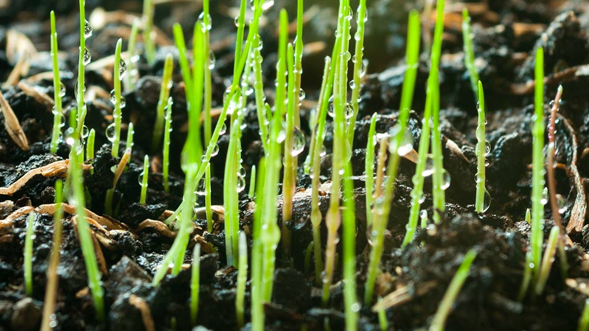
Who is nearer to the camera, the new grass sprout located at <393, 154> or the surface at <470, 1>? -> the new grass sprout located at <393, 154>
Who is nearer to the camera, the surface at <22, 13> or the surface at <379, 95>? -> the surface at <379, 95>
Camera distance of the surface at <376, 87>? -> ~18.8 centimeters
